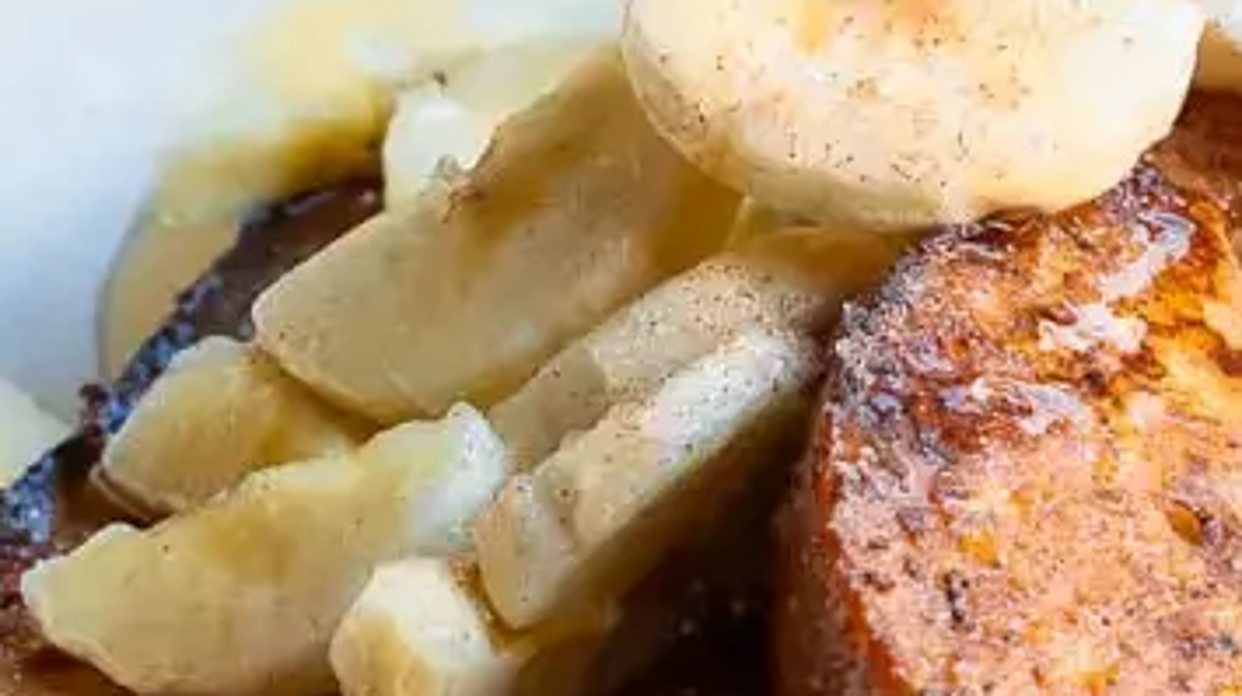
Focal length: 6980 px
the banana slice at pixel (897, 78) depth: 396 mm.
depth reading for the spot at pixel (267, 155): 448 mm.
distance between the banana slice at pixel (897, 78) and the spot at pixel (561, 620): 37 mm.
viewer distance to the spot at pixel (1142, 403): 398 mm.
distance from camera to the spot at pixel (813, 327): 399 mm.
